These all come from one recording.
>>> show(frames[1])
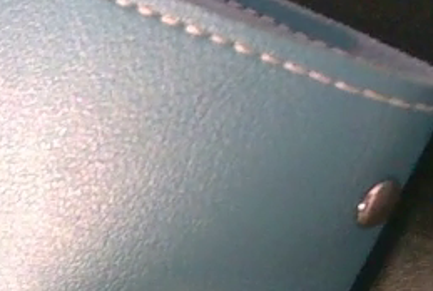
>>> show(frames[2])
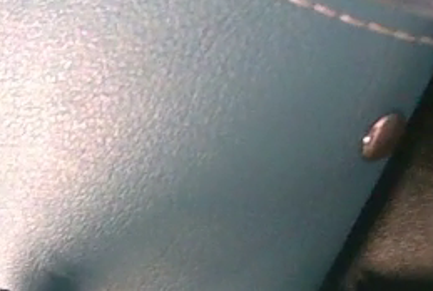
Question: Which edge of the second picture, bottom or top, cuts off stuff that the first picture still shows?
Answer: Top.

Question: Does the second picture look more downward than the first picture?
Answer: Yes.

